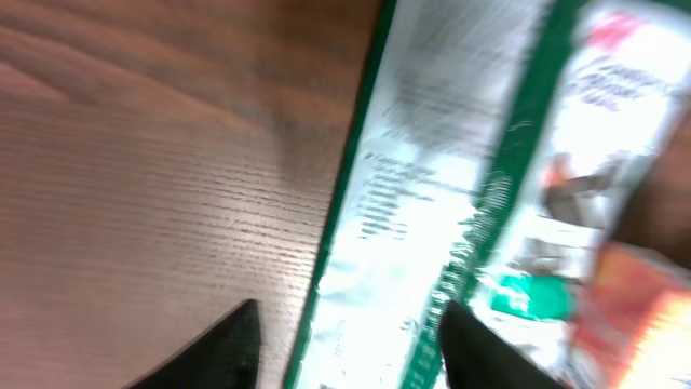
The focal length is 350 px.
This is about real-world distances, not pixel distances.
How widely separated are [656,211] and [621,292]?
5.8cm

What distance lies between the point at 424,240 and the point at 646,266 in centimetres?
9.2

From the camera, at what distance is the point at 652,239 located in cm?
17.7

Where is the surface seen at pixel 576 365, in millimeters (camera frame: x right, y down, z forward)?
(107, 80, 163)

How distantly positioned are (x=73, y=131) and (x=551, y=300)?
0.219m

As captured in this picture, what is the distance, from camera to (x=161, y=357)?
0.574ft

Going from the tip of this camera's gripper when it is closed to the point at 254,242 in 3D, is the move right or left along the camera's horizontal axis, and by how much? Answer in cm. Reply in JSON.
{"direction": "left", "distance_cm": 4.2}

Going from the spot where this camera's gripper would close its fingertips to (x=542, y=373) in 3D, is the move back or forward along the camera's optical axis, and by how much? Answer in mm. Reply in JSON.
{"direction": "back", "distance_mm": 36}

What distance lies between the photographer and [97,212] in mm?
151

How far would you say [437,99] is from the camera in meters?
0.139

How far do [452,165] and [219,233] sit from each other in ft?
0.347

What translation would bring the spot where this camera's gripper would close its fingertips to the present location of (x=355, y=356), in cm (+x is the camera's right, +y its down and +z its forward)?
(0.5, 4.4, 7.4)

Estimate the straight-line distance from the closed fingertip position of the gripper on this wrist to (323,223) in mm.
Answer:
69

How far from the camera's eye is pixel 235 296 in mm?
168

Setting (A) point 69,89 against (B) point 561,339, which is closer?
(A) point 69,89

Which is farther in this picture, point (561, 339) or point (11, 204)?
point (561, 339)

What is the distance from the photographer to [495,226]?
0.150 m

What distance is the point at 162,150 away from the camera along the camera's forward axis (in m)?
0.145

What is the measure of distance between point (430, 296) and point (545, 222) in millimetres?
60

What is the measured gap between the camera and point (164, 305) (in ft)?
0.546

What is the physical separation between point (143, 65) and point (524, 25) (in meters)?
0.147

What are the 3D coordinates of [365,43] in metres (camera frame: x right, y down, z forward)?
(0.007, -0.060, 0.139)

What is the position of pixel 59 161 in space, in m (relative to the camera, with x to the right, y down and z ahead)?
(-0.119, -0.014, 0.143)

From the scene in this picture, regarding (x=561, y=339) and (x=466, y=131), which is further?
(x=561, y=339)

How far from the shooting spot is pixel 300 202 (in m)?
0.157
